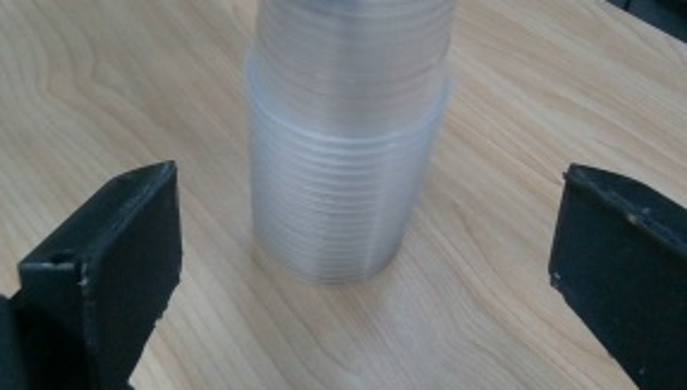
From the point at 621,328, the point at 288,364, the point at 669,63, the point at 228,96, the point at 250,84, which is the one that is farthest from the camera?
the point at 669,63

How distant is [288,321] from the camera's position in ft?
0.710

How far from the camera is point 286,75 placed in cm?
15.2

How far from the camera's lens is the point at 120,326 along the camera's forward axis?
2.87 inches

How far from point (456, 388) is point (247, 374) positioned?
81mm

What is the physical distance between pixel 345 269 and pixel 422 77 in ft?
0.308

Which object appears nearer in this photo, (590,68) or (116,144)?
(116,144)

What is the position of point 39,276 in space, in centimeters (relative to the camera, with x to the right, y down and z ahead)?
(-3.8, 1.0, 6.3)

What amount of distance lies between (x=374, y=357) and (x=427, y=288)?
41 millimetres

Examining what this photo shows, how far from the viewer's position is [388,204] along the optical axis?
0.193m

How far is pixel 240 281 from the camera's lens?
22.5 centimetres

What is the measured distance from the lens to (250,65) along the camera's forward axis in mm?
172

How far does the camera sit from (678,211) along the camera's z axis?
82 mm

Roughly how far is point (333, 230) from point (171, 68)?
0.573 feet

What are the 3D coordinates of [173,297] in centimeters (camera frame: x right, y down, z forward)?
(-7.1, 4.3, 21.7)

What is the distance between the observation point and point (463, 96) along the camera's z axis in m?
0.318

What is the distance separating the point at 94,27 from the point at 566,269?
326 mm

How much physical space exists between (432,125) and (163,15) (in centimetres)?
24.4

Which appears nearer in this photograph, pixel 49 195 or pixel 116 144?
pixel 49 195

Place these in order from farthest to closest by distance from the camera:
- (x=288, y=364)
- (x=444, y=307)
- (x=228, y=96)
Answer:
1. (x=228, y=96)
2. (x=444, y=307)
3. (x=288, y=364)

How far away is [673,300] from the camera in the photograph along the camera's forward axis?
0.242 feet

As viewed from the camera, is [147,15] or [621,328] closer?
[621,328]

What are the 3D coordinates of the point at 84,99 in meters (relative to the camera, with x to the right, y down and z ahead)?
(-0.145, -0.054, 0.282)
